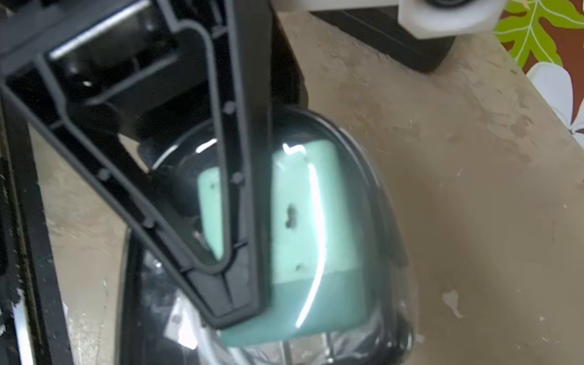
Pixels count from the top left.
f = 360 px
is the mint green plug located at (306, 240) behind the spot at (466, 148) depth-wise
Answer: No.
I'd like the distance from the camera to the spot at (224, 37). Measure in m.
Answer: 0.09 metres.
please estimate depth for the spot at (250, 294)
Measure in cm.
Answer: 9 centimetres.
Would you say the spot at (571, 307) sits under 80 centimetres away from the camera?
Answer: Yes.
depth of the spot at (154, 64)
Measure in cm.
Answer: 10 centimetres.
